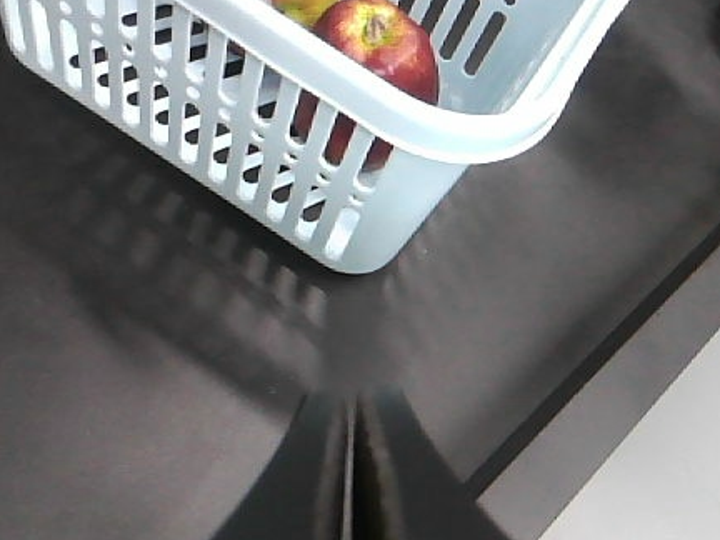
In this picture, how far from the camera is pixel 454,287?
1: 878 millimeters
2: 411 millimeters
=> 2
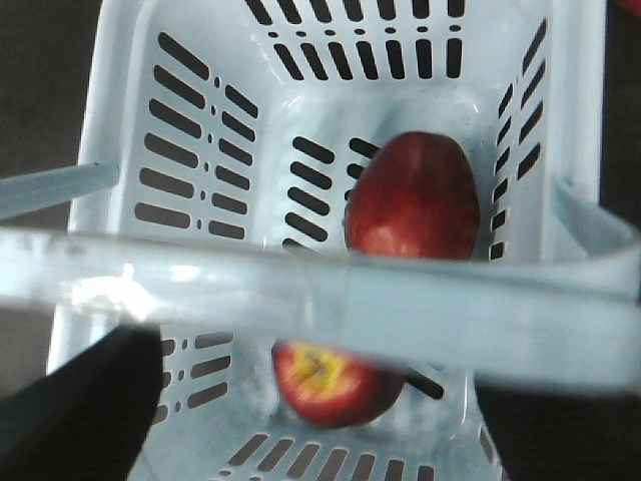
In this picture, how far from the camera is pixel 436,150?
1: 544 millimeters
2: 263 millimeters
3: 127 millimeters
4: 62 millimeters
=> 2
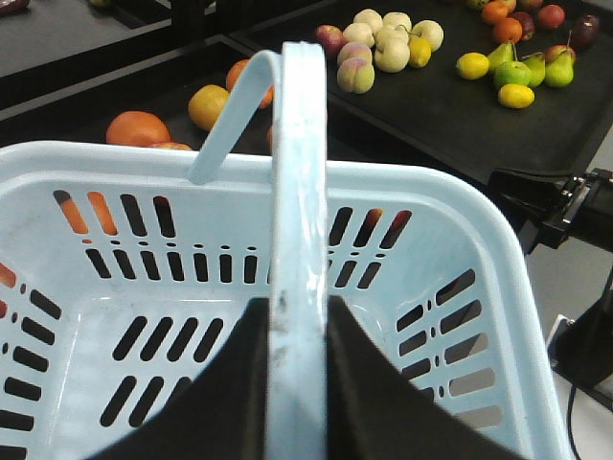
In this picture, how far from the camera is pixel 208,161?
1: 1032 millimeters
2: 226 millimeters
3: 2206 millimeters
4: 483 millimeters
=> 2
